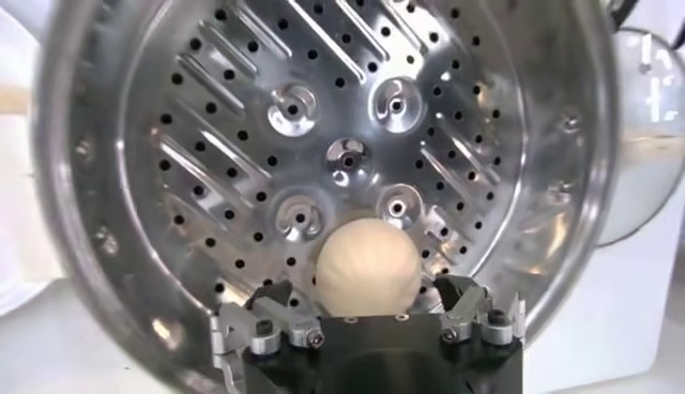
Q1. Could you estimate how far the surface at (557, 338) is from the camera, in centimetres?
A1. Approx. 52.3 cm.

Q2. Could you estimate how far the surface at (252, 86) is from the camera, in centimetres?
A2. Approx. 22.4 cm.

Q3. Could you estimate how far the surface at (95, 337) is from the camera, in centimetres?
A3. Approx. 38.2 cm.

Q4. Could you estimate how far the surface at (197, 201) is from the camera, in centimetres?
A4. Approx. 23.0 cm.

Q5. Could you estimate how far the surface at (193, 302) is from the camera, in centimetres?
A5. Approx. 23.3 cm.

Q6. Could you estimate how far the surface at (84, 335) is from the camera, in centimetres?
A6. Approx. 37.9 cm.

